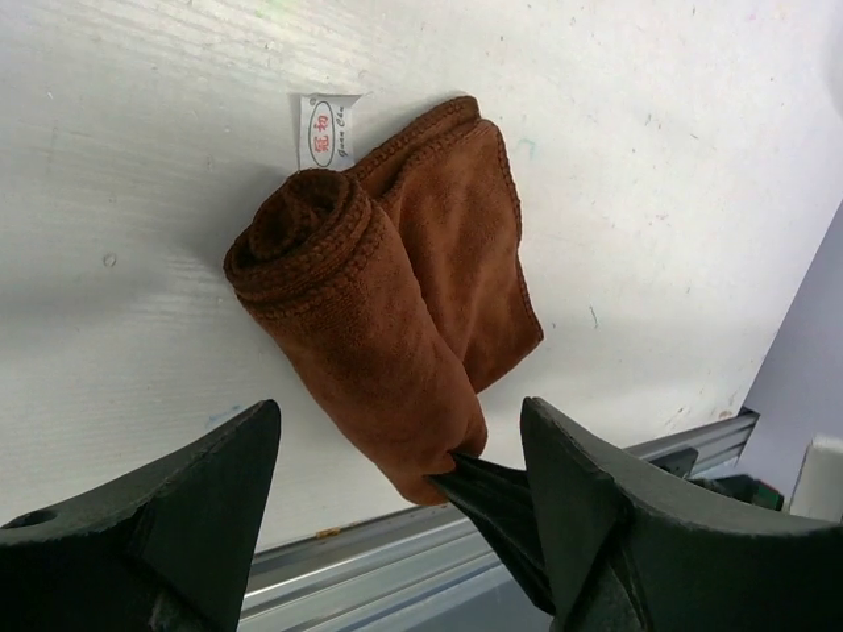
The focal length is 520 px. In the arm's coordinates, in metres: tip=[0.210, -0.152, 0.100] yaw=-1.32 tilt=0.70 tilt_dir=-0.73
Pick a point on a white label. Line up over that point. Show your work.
White label: pixel (326, 112)
Going straight down, the gripper lands at: (346, 355)
Gap right in the image: about 0.026 m (measured in the arm's xy plane; from this camera angle, the point appears left of the landing spot)
Gap up in the image: about 0.071 m
Image right, in the arm's axes = (cos(yaw), sin(yaw)) = (cos(-1.32), sin(-1.32)) = (0.248, -0.969)
Image up, in the arm's axes = (-sin(yaw), cos(yaw)) = (0.969, 0.248)
Move = gap right * image right + gap up * image up = 0.026 * (0.248, -0.969) + 0.071 * (0.969, 0.248) = (0.075, -0.008) m
Goal = tip + move = (0.210, -0.152) + (0.075, -0.008) = (0.285, -0.160) m
Length of the move = sqrt(0.075^2 + (-0.008)^2) = 0.075 m
Already lined up (within 0.02 m)? 0.075 >= 0.02, so no
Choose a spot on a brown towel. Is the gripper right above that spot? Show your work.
Brown towel: pixel (378, 269)
Going straight down, the gripper lands at: (346, 355)
Gap right in the image: about 0.013 m
Gap up in the image: about 0.028 m
Image right, in the arm's axes = (cos(yaw), sin(yaw)) = (cos(-1.32), sin(-1.32)) = (0.248, -0.969)
Image up, in the arm's axes = (-sin(yaw), cos(yaw)) = (0.969, 0.248)
Move = gap right * image right + gap up * image up = 0.013 * (0.248, -0.969) + 0.028 * (0.969, 0.248) = (0.030, -0.006) m
Goal = tip + move = (0.210, -0.152) + (0.030, -0.006) = (0.240, -0.158) m
Length of the move = sqrt(0.030^2 + (-0.006)^2) = 0.031 m
Lined up (within 0.02 m)? 0.031 >= 0.02, so no
